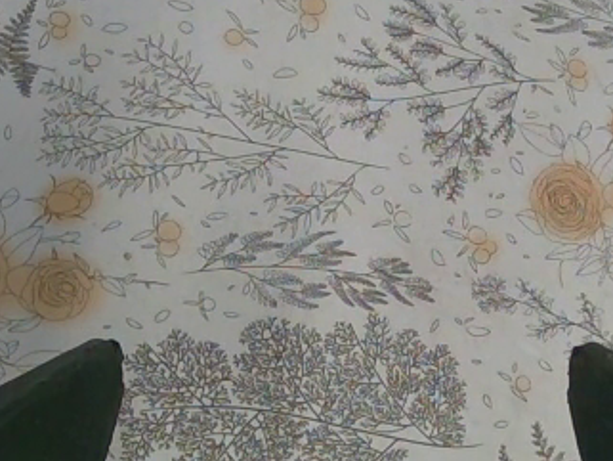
Camera-to-surface at 388,102 range? Measure in cm. Reply in plain English. Answer: Roughly 36 centimetres from the viewpoint.
I need to know: is the surface at 541,159 over 20 centimetres from the camera? Write 1 for yes and 0 for no. Answer: 1
Which is nearer to the camera, would you say: the surface at 533,71 or the surface at 75,268? Reply in plain English. Answer: The surface at 75,268 is nearer the lens.
Please tell me the depth of the surface at 29,39 as seen from the camera. Measure in cm. Reply in plain English. Answer: It's about 34 centimetres away.
